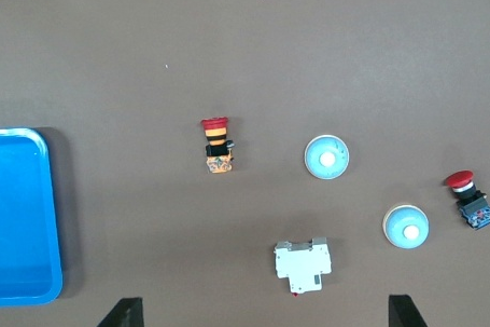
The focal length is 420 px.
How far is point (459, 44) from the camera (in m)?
0.587
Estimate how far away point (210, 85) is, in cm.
60.7
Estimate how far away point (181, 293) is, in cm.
63.6
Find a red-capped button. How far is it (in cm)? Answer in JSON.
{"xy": [461, 177], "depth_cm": 58.0}
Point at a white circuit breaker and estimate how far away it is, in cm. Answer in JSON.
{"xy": [304, 262], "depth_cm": 58.9}
